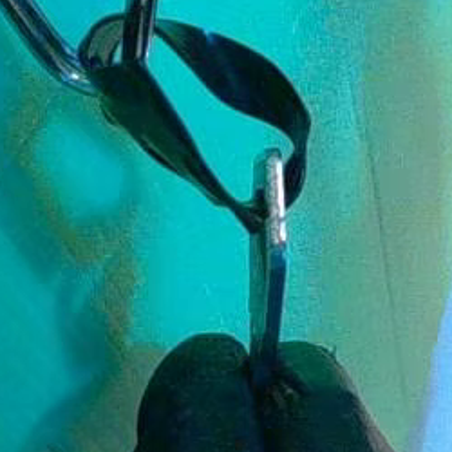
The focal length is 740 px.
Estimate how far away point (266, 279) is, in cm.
8.7
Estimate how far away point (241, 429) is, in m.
0.07
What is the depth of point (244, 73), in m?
0.09
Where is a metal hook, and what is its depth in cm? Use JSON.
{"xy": [268, 241], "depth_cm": 8.6}
